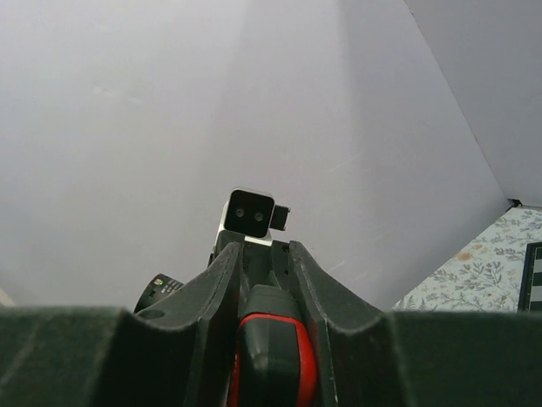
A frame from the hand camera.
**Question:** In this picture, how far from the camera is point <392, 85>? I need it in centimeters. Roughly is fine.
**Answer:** 77 cm

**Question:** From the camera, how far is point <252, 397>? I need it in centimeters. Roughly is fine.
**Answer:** 8 cm

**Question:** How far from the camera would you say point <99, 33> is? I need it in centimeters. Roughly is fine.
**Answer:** 62 cm

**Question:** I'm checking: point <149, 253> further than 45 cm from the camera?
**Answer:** yes

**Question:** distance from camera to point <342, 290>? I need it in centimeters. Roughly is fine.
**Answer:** 9 cm

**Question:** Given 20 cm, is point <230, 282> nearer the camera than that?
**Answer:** yes

